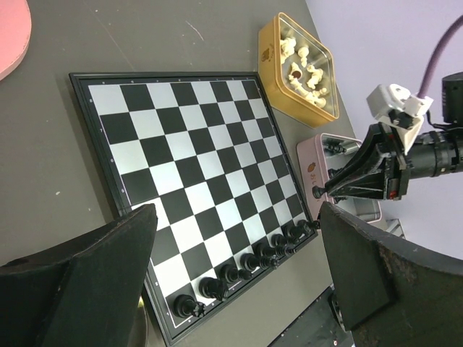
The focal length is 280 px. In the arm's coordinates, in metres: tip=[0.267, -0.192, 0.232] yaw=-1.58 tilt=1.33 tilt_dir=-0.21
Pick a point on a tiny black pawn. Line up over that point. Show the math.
Tiny black pawn: at (249, 262)
Going straight down, the gripper lands at: (120, 248)
Gap right in the image: about 0.168 m
Gap up in the image: about -0.003 m
Image right, in the arm's axes = (cos(yaw), sin(yaw)) = (cos(-1.58), sin(-1.58)) = (-0.009, -1.000)
Image up, in the arm's axes = (-sin(yaw), cos(yaw)) = (1.000, -0.009)
Move = gap right * image right + gap up * image up = 0.168 * (-0.009, -1.000) + (-0.003) * (1.000, -0.009) = (-0.005, -0.168) m
Goal = tip + move = (0.267, -0.192) + (-0.005, -0.168) = (0.262, -0.360) m
Length of the move = sqrt((-0.005)^2 + (-0.168)^2) = 0.168 m
Lined up before the move (within 0.02 m)? 0.168 >= 0.02, so no
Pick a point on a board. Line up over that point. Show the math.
Board: at (190, 144)
Going straight down, the gripper lands at: (120, 248)
Gap right in the image: about 0.069 m
Gap up in the image: about 0.142 m
Image right, in the arm's axes = (cos(yaw), sin(yaw)) = (cos(-1.58), sin(-1.58)) = (-0.009, -1.000)
Image up, in the arm's axes = (-sin(yaw), cos(yaw)) = (1.000, -0.009)
Move = gap right * image right + gap up * image up = 0.069 * (-0.009, -1.000) + 0.142 * (1.000, -0.009) = (0.141, -0.070) m
Goal = tip + move = (0.267, -0.192) + (0.141, -0.070) = (0.408, -0.262) m
Length of the move = sqrt(0.141^2 + (-0.070)^2) = 0.157 m
Lined up before the move (within 0.02 m)? 0.157 >= 0.02, so no
